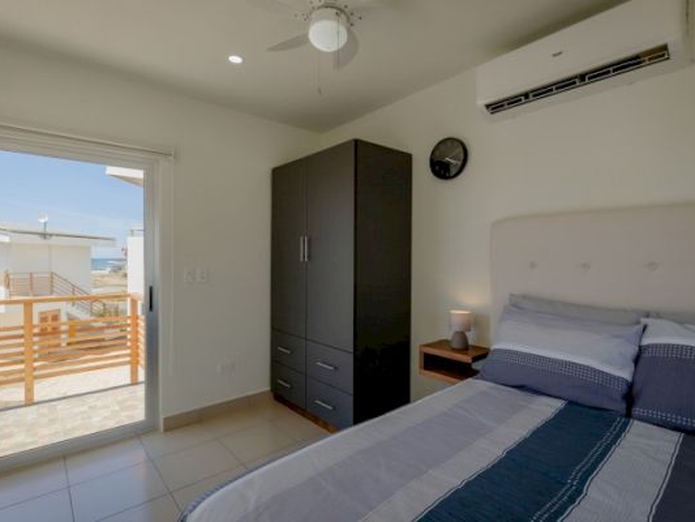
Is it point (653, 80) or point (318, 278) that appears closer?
point (653, 80)

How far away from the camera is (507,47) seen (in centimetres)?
214

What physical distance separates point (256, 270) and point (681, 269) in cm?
274

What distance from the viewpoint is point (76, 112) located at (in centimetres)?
233

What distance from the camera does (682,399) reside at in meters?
1.31

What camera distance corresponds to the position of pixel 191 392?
281 cm

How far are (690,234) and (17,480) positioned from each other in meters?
3.63

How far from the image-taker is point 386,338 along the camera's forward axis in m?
2.64

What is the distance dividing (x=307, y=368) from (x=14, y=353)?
1.88 meters

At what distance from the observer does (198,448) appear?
2.44 meters

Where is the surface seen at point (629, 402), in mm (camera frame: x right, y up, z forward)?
(1119, -562, 1463)

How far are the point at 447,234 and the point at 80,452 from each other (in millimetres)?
2834

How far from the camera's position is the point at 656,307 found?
169cm

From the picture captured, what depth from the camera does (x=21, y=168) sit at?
2.23 m

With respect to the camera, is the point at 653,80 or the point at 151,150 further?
the point at 151,150

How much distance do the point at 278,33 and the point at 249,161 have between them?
4.13ft

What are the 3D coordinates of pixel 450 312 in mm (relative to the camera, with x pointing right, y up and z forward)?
(678, -339, 2416)

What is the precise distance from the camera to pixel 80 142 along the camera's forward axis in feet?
7.64

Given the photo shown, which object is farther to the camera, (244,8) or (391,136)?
(391,136)

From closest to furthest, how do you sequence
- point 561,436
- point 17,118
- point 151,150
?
point 561,436 → point 17,118 → point 151,150

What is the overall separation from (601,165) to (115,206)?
305 cm

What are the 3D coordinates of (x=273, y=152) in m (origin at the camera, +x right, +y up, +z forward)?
(-0.66, 0.97, 3.26)

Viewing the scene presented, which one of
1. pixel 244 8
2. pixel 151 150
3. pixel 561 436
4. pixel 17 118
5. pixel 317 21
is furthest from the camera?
pixel 151 150
